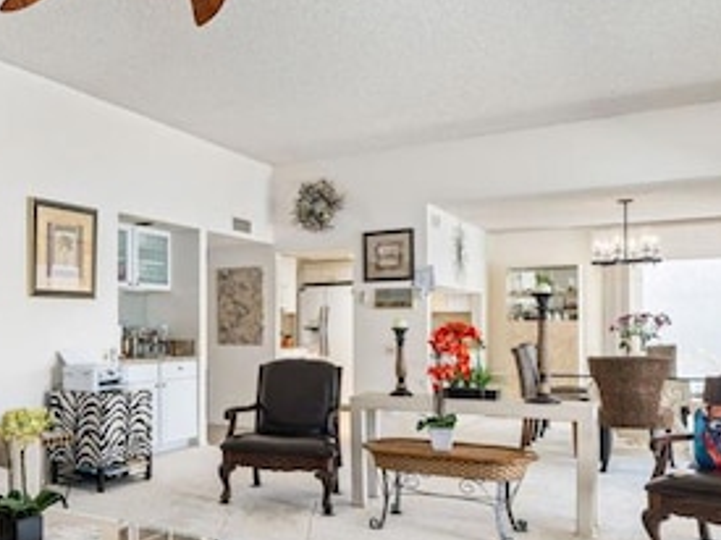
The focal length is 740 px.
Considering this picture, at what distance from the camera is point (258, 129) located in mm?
6841

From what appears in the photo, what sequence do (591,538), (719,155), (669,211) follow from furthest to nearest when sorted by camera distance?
1. (669,211)
2. (719,155)
3. (591,538)

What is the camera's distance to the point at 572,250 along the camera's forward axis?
11.4m

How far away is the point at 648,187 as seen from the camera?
7.26 m

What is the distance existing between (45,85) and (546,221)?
21.7ft

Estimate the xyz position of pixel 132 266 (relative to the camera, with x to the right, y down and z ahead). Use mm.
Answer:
(-2045, -43, 6370)

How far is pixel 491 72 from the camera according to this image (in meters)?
5.71

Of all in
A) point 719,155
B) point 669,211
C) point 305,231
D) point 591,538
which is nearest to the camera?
point 591,538

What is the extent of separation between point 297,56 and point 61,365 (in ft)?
9.06

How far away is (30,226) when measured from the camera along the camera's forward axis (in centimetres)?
495

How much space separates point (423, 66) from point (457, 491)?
2.97 m

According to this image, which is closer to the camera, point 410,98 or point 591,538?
point 591,538

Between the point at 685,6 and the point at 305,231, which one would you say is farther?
the point at 305,231

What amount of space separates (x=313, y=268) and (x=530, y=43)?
21.4ft

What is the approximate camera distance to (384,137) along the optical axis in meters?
7.42

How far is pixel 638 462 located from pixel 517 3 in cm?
430

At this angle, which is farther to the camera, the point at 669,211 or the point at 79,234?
the point at 669,211

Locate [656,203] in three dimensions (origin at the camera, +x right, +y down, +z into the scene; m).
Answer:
(2.96, -0.67, 8.98)

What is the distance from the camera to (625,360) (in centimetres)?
608

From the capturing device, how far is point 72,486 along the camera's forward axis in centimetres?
501

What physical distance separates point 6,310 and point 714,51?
4948 millimetres

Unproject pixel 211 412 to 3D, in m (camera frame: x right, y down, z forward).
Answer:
(-1.78, 1.68, 8.50)

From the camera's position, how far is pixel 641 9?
4796mm
